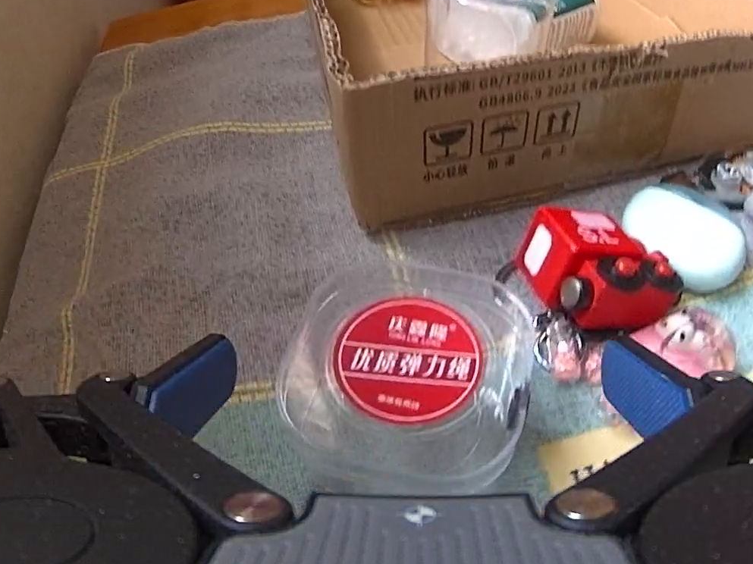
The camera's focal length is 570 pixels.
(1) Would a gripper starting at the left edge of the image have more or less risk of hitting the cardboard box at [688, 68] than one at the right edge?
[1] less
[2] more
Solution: [1]
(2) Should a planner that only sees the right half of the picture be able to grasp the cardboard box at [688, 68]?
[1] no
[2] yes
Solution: [2]
